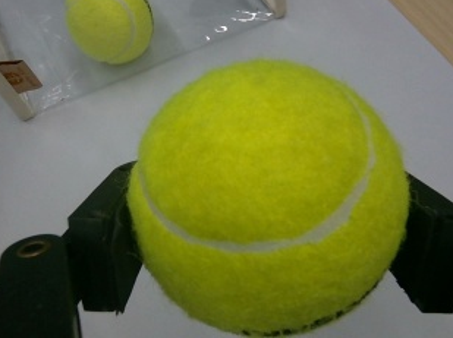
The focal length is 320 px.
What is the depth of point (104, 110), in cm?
26.2
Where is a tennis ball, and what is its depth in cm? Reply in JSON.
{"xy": [107, 10], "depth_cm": 22.6}
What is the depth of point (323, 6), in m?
0.31
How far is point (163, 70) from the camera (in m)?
0.28
